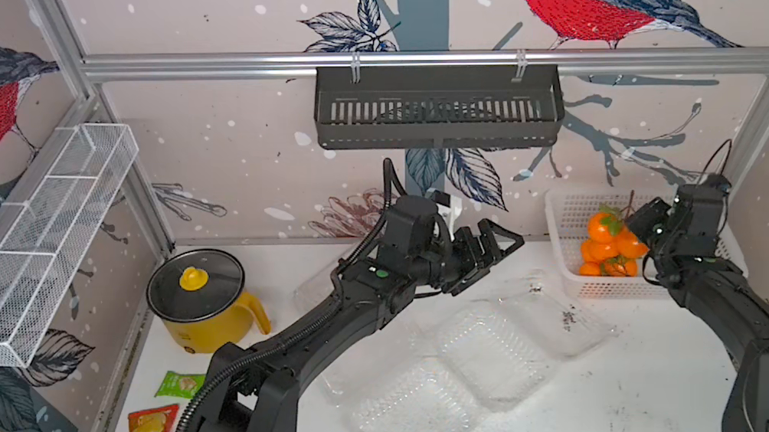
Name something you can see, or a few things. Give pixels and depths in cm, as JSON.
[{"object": "yellow pot with black lid", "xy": [203, 303], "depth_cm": 105.0}]
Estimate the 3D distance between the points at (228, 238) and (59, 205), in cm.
42.9
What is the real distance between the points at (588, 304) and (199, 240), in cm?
86.2
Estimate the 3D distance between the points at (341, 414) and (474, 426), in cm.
22.5
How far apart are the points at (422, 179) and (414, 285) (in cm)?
50.0
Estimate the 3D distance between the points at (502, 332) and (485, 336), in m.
0.033
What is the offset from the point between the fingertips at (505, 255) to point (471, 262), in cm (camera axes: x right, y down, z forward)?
-6.3, 1.5, -8.7
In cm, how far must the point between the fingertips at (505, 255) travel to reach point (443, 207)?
12.4
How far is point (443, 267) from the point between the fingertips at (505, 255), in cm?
13.7
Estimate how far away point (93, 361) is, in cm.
100.8
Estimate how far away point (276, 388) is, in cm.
51.9
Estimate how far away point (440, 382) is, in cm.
99.9
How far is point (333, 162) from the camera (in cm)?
113.0
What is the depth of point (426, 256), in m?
0.763
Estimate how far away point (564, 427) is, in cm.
95.0
